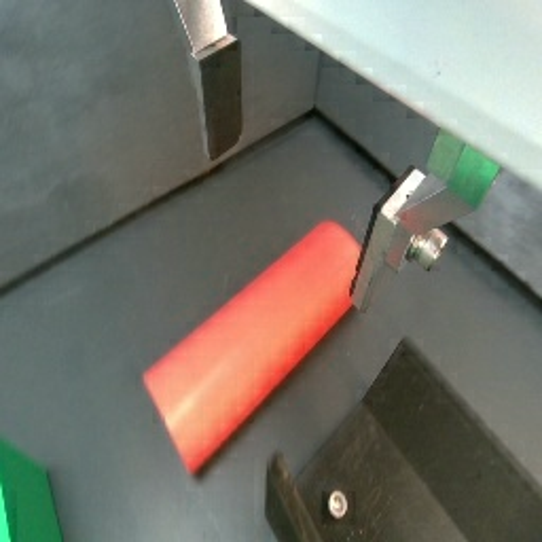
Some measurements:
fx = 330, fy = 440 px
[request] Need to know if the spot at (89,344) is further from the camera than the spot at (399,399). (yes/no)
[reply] yes
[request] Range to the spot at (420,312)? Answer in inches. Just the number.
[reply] 9.7
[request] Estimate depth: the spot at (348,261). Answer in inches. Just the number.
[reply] 8.8
